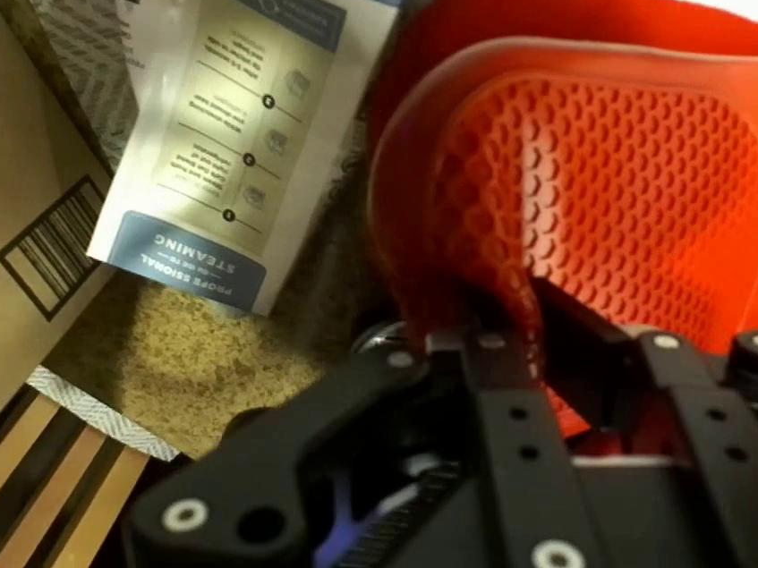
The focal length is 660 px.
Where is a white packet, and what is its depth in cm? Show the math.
Pixel: (250, 121)
Opposite edges: (126, 63), (348, 127)
Size in the image = √((348 − 126)² + (127 − 63)²) = 231 px
Actual size ≈ 9.3 cm
Distance from the camera = focal length × actual size / size in the image = 660 × 9.3 / 231 = 26.6 cm
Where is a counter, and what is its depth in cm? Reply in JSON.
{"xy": [225, 363], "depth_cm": 43.4}
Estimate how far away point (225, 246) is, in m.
0.308
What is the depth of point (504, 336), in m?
0.128
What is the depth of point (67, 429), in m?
0.746
